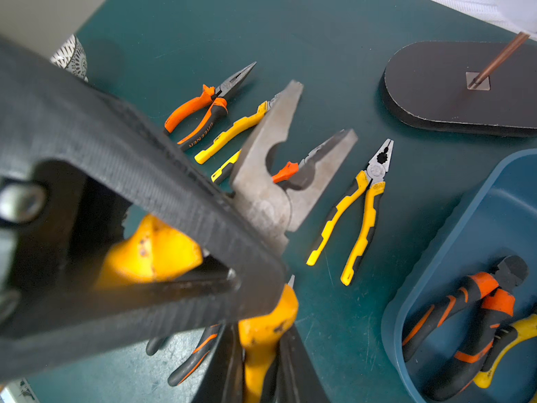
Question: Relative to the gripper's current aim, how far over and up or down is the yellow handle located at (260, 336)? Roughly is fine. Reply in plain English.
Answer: Move 3 millimetres left and 17 millimetres up to align with the yellow handle located at (260, 336).

